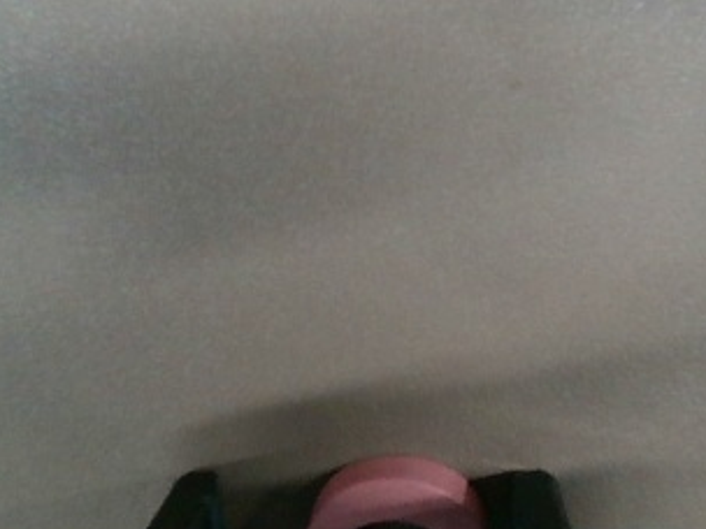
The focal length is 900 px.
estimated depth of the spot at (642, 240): 138 mm.
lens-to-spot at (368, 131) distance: 135 mm.
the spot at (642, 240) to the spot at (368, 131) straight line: 46 mm.
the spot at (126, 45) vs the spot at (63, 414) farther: The spot at (63, 414).
